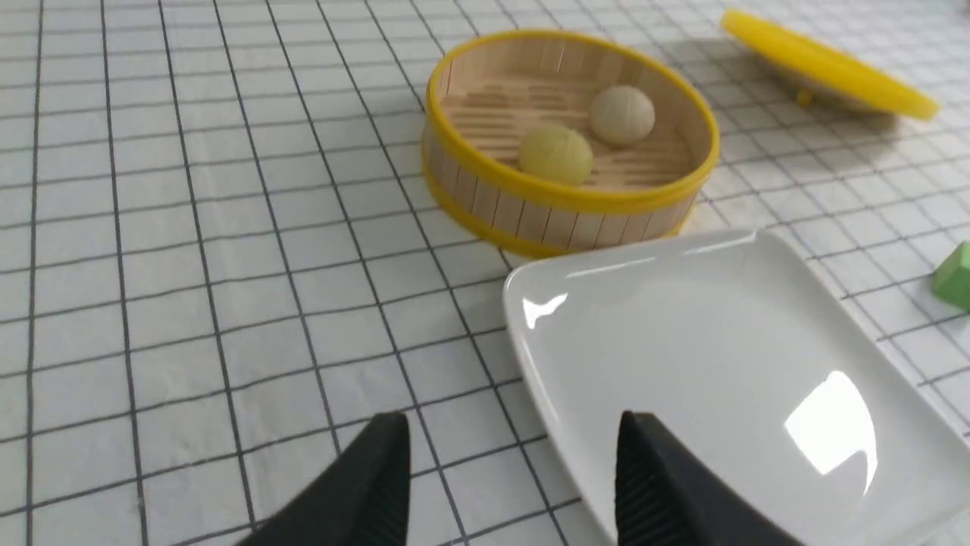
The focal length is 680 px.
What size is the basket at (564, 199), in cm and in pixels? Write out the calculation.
Real span: about 22.3 cm
Opposite edges: (421, 144), (720, 144)
Span in the image = 720 - 421 = 299 px
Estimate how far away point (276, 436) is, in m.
0.376
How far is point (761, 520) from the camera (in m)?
0.084
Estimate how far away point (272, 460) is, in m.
0.366
